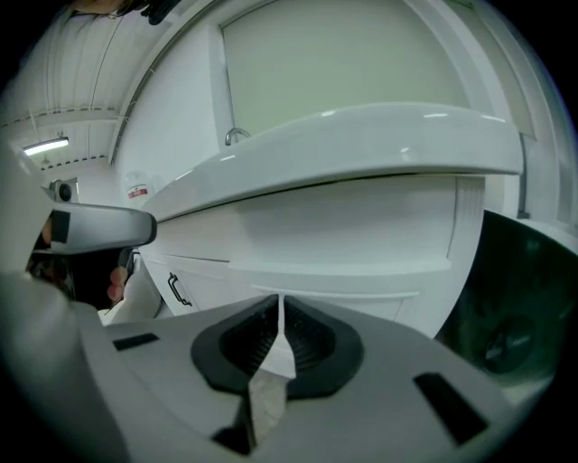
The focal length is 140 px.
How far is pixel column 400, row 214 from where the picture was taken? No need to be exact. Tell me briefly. 11 cm, roughly.
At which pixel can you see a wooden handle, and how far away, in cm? I'd need a view that shows the wooden handle, and this one doesn't.
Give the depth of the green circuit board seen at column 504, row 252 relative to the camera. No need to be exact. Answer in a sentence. This image doesn't seem to have a green circuit board in it.
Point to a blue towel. This photo doesn't show any blue towel.
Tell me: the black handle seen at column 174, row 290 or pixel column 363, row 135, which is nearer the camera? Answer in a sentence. I'd say pixel column 363, row 135.
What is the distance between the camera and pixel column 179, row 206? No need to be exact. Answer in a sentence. Its depth is about 17 cm.
